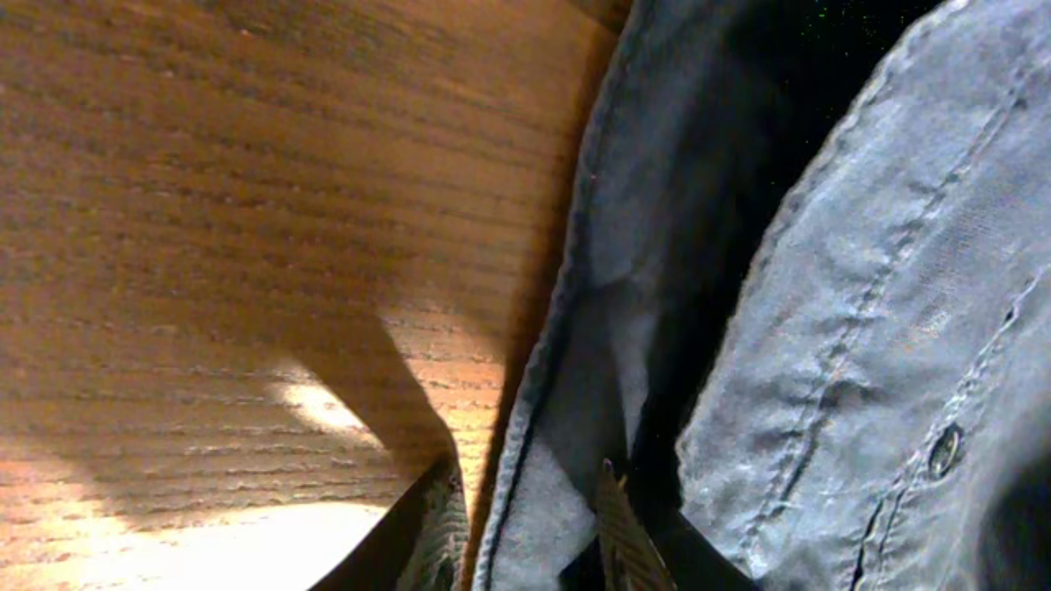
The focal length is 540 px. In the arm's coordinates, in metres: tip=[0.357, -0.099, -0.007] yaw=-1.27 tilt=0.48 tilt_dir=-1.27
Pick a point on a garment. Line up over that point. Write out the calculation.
Garment: at (889, 238)
Spot straight below the gripper: (517, 475)
Gap right in the image ≈ 0.098 m
Gap up in the image ≈ 0.029 m
Image right, in the arm's axes = (cos(yaw), sin(yaw)) = (cos(-1.27), sin(-1.27)) = (0.296, -0.955)
Image up, in the arm's axes = (-sin(yaw), cos(yaw)) = (0.955, 0.296)
Move = gap right × image right + gap up × image up = 0.098 × (0.296, -0.955) + 0.029 × (0.955, 0.296) = (0.057, -0.085) m
New position = tip + move = (0.357, -0.099) + (0.057, -0.085) = (0.414, -0.184) m
Length of the move = √(0.057² + (-0.085)²) = 0.102 m
Lined up before moving (within 0.02 m)? 0.102 ≥ 0.02, so no
